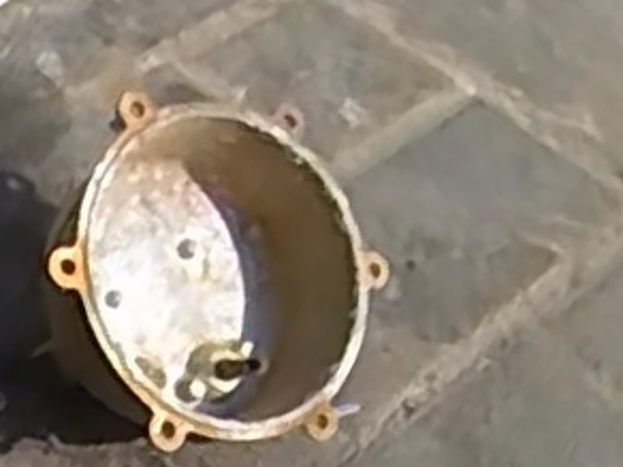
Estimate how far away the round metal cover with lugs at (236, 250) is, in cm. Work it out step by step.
Edge pixels: (210, 102), (212, 443)
Actual size ≈ 14.6 cm
Apparent size = sqrt((212 - 210)^2 + (443 - 102)^2) = 341 px
Focal length ≈ 1320 px
Depth = focal length * actual size / apparent size = 1320 * 14.6 / 341 = 56.5 cm
